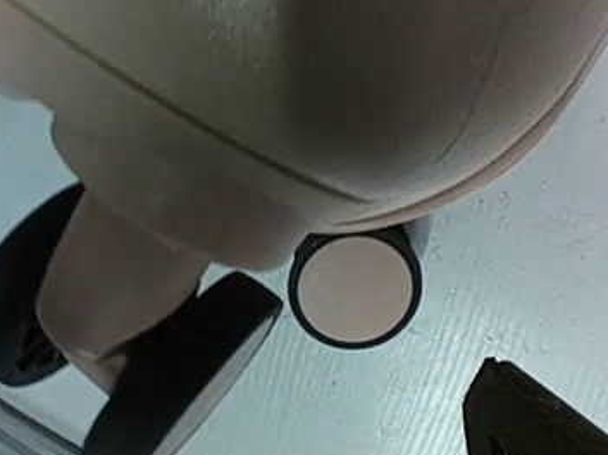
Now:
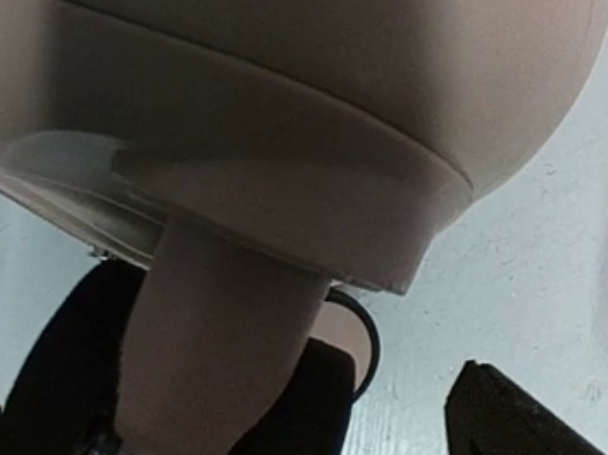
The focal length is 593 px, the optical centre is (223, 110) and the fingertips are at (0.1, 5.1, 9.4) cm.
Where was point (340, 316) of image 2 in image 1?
[375, 255]
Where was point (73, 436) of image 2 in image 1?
[21, 311]
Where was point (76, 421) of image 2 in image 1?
[23, 300]
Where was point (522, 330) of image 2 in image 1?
[581, 313]
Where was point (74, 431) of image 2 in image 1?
[22, 308]
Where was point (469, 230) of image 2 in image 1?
[548, 197]
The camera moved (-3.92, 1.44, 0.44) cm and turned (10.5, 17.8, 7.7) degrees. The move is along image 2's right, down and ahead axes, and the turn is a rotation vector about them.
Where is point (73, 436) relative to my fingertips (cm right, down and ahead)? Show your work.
Same point in image 1: (21, 311)
Lens distortion: large, but it has little effect on this depth
Corrected for the turn = (21, 311) rotated by (-10.5, -17.8, -7.7) degrees = (-204, 542)
Disparity in x = -204 - 73 = -277 px
Pixels from centre = -204 - 223 = -427 px
Depth = (focal length * move right - pixels from centre * move ahead) / disparity = (593 * (-3.92) - (-427) * 0.44) / (-277) = (-2324.56 - (-187.88)) / (-277) = -2136.68 / (-277) = 7.7 cm
Right of the camera ~ -2.2 cm
Down from the camera ~ 4.8 cm
From the fingertips = (right, down, depth) - fingertips = (-2.2, 4.8, 7.7) - (0.1, 5.1, 9.4) = (-2.3, -0.3, -1.7) cm
Is that point where the fingertips would close? maybe
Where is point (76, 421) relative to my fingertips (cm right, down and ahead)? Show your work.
Same point in image 1: (23, 300)
Lens distortion: large, but it has little effect on this depth
Corrected for the turn = (23, 300) rotated by (-10.5, -17.8, -7.7) degrees = (-202, 526)
Disparity in x = -202 - 76 = -278 px
Pixels from centre = -202 - 223 = -425 px
Depth = (focal length * move right - pixels from centre * move ahead) / disparity = (593 * (-3.92) - (-425) * 0.44) / (-278) = (-2324.56 - (-187)) / (-278) = -2137.56 / (-278) = 7.7 cm
Right of the camera ~ -2.1 cm
Down from the camera ~ 4.5 cm
From the fingertips = (right, down, depth) - fingertips = (-2.1, 4.5, 7.7) - (0.1, 5.1, 9.4) = (-2.2, -0.6, -1.7) cm
Is that point where the fingertips would close? maybe
